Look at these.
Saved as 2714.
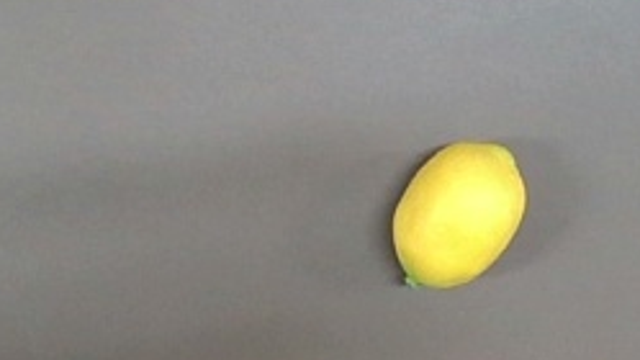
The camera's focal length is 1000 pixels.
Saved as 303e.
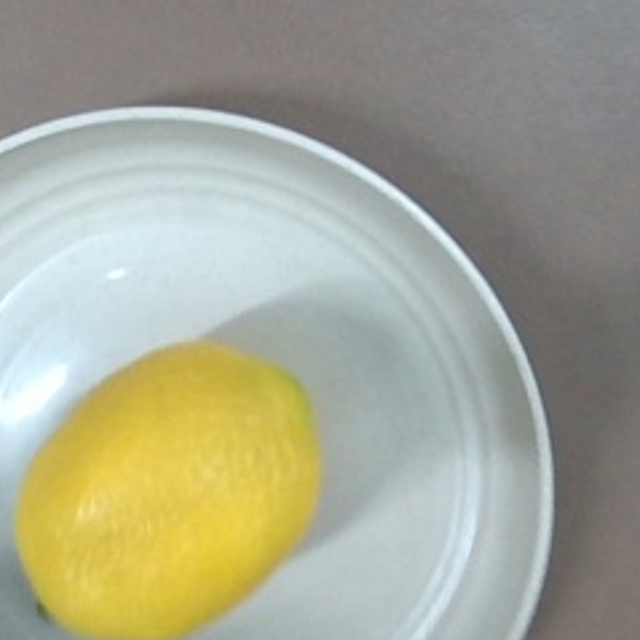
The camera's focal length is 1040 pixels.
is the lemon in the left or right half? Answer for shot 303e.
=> left
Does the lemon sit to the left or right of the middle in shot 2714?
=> right
